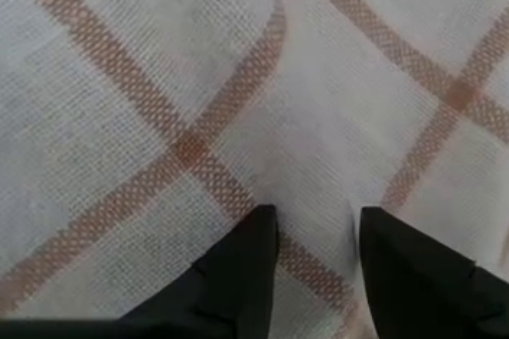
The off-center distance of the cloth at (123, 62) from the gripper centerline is 4.2 centimetres to the left.
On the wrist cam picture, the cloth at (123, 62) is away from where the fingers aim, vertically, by 4.0 centimetres up.
